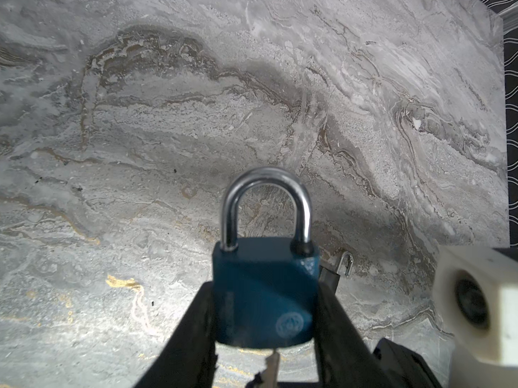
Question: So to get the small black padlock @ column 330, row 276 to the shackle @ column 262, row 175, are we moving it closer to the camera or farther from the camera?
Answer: closer

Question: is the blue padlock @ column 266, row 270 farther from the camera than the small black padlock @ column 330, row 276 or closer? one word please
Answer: closer

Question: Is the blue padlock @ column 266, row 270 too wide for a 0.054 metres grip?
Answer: no

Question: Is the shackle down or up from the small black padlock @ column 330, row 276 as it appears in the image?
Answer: up

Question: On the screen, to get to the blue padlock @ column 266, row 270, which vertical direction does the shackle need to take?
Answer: down

